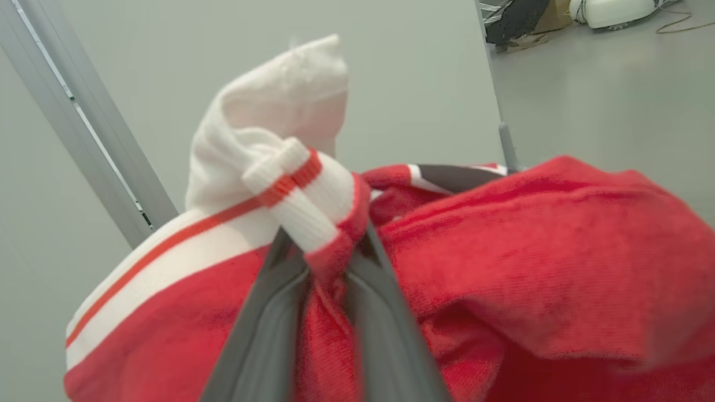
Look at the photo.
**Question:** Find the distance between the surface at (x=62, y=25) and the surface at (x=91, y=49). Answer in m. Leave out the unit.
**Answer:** 0.032

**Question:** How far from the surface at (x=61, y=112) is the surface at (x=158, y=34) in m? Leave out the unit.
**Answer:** 0.133

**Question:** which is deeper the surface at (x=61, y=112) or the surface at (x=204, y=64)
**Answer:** surface at (x=204, y=64)

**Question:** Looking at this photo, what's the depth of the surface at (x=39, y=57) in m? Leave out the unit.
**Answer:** 0.323

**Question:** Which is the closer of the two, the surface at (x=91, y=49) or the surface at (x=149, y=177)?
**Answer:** surface at (x=91, y=49)

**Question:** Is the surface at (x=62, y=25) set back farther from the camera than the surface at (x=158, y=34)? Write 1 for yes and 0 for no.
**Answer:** 0

